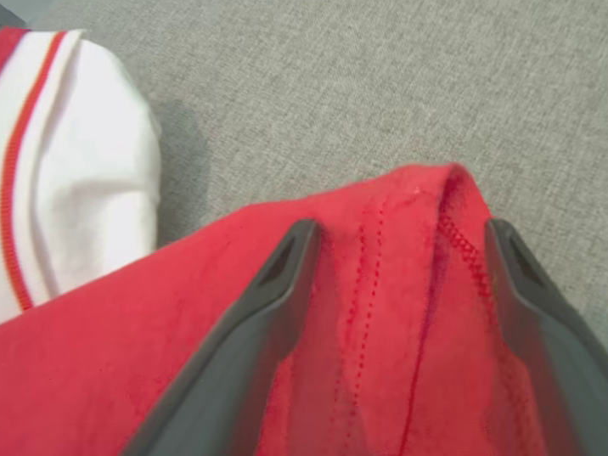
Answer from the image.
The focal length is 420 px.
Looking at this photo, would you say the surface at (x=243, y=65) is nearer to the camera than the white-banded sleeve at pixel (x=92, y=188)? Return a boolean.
false
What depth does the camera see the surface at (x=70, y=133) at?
about 12.3 cm
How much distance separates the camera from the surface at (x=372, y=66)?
about 14.2 cm
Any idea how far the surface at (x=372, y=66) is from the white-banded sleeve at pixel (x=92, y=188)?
about 9.4 cm
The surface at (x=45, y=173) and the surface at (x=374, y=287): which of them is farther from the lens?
the surface at (x=45, y=173)
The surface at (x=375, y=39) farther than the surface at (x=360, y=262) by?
about 4.4 cm
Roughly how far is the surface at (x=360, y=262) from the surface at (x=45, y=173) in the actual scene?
about 8.4 cm
